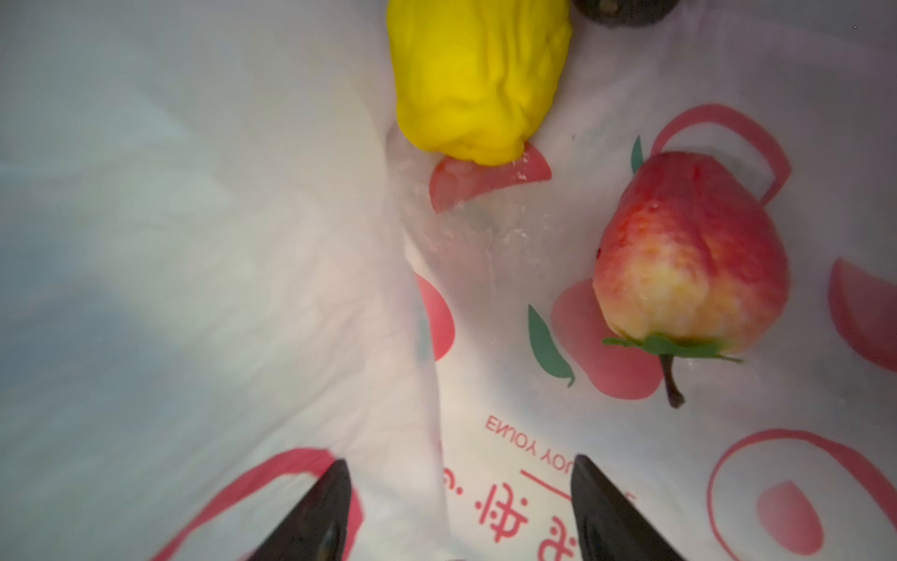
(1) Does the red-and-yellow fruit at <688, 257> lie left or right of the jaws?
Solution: Right.
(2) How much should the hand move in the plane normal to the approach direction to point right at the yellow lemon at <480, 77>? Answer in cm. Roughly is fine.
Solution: 1 cm to the right, then 10 cm up.
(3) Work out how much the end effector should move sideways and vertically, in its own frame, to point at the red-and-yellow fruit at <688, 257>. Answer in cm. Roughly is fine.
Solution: 8 cm to the right, then 5 cm up.
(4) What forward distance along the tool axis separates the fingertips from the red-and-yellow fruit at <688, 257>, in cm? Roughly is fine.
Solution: 4 cm.
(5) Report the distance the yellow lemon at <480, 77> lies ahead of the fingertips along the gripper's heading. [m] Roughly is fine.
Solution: 0.07 m.
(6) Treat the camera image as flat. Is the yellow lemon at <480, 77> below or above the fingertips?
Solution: Above.
